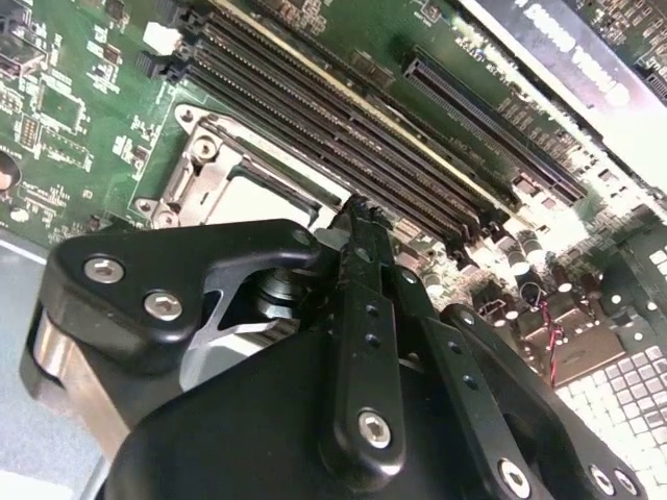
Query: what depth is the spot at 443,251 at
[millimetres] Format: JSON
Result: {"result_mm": 200}
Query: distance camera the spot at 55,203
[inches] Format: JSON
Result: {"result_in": 7.9}
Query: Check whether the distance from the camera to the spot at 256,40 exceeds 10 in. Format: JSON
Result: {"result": false}
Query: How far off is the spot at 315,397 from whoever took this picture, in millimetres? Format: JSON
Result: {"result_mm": 71}
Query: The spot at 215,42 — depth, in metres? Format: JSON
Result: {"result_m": 0.146}
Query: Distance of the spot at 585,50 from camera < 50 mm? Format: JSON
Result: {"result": false}
